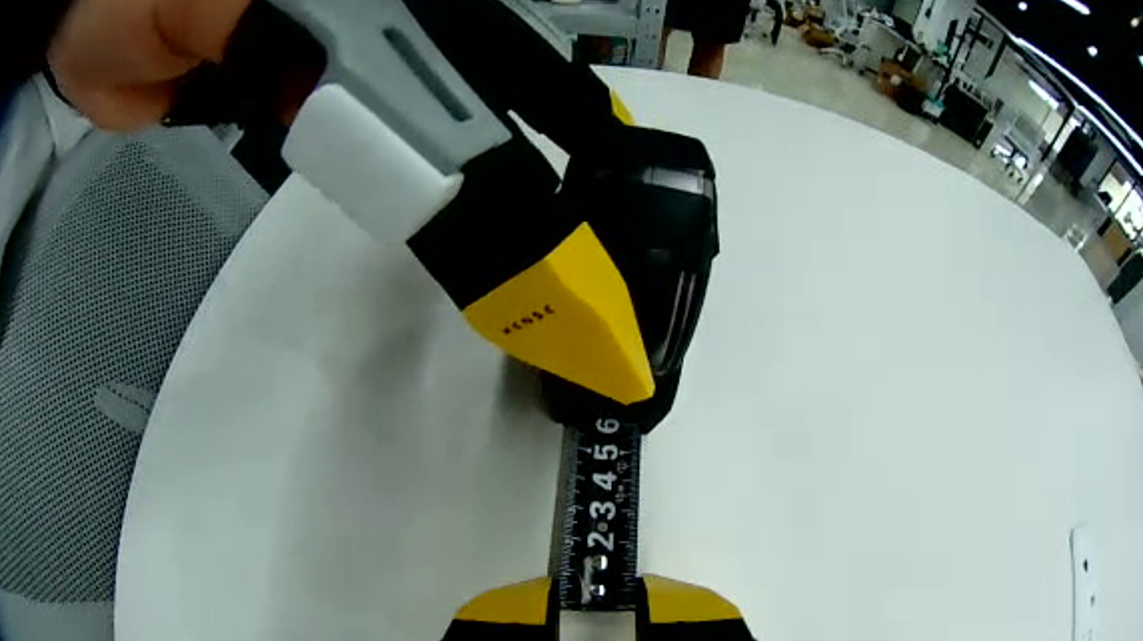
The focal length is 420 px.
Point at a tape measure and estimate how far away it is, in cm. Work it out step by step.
Pixel: (598, 516)
Opposite edges: (558, 512), (638, 516)
Size in pixels = sqrt((638 - 558)^2 + (516 - 512)^2) = 80 px
Real size ≈ 2.4 cm
Distance = focal length * real size / size in pixels = 420 * 2.4 / 80 = 12.6 cm
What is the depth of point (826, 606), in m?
0.126
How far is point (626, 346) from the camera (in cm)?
9.1
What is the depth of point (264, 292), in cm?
17.8
